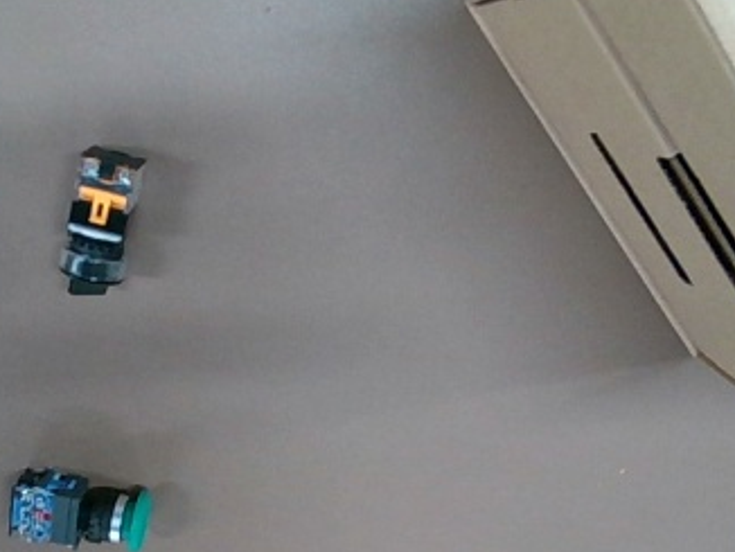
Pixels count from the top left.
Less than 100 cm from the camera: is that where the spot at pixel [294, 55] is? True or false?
True
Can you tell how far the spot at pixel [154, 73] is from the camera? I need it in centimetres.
45.8 cm
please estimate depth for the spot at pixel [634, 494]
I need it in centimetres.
53.9 cm
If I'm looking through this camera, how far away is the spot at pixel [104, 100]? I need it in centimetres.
45.8 cm
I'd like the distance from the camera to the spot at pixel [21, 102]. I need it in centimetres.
45.4 cm
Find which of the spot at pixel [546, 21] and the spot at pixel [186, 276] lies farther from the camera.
The spot at pixel [186, 276]
